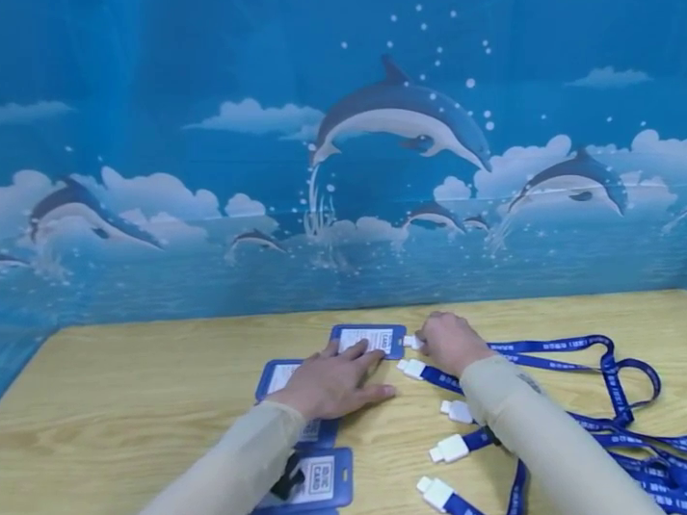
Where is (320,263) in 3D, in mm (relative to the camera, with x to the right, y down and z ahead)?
(-30, 9, 649)

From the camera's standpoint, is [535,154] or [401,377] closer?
[535,154]

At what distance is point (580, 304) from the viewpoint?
68.2 cm

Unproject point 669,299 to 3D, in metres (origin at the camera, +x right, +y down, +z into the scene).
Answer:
(0.529, 0.078, 0.665)

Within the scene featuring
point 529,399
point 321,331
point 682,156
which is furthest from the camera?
point 321,331

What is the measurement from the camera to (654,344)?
0.590 m

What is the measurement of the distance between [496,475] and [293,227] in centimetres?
39.7

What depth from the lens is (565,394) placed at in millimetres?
557

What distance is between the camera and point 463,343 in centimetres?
52.5

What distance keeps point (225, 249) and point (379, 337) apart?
9.85 inches

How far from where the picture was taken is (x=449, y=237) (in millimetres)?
589

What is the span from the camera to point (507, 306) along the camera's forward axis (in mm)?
694

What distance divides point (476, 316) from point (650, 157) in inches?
13.74

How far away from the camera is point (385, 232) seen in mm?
594

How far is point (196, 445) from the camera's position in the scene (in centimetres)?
59.3

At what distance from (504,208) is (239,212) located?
322 millimetres

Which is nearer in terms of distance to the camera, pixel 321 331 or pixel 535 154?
pixel 535 154

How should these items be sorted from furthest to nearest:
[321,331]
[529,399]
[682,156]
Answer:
[321,331] > [682,156] > [529,399]

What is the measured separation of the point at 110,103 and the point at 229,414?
412 millimetres

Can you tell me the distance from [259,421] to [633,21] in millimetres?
545

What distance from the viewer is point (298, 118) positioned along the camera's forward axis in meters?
0.474

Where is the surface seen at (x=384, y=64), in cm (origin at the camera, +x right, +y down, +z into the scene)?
(3.8, -20.1, 42.3)

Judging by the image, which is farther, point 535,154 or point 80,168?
point 80,168
